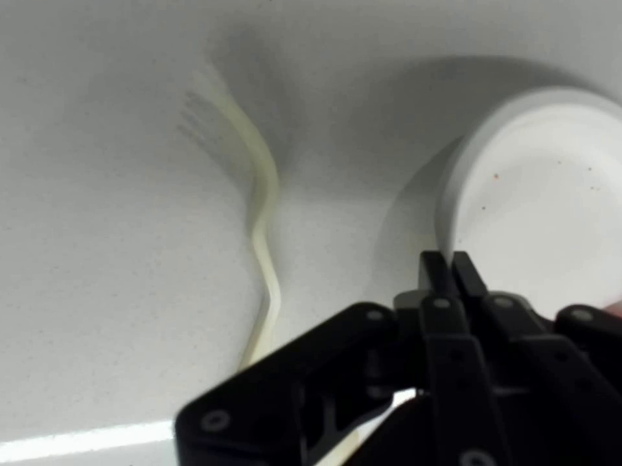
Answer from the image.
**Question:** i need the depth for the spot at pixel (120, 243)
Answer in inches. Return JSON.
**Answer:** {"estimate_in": 7.4}

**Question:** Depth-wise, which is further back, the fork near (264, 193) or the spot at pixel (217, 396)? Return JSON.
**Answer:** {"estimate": "fork near (264, 193)"}

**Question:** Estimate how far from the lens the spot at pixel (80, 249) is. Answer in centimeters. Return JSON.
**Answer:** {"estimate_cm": 18.8}

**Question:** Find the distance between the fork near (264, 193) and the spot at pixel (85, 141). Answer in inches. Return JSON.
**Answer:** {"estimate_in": 2.6}

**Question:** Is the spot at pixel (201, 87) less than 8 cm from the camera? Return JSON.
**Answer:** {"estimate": false}

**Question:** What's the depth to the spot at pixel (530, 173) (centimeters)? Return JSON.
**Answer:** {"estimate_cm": 19.3}

